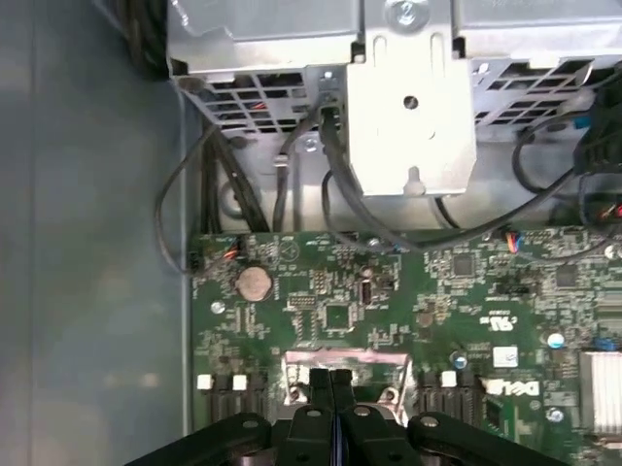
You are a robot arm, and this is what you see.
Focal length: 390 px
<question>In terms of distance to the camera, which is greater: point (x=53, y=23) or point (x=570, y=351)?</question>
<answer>The farther one is point (x=570, y=351).</answer>
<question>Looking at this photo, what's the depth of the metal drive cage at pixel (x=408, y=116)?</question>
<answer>Somewhere near 148 mm.</answer>
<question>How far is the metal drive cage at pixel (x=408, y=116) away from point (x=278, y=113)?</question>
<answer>Around 82 mm, point to point.</answer>
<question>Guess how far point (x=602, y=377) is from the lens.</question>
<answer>Point (x=602, y=377) sits about 209 mm away.</answer>
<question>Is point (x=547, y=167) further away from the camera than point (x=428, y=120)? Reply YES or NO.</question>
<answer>YES.</answer>
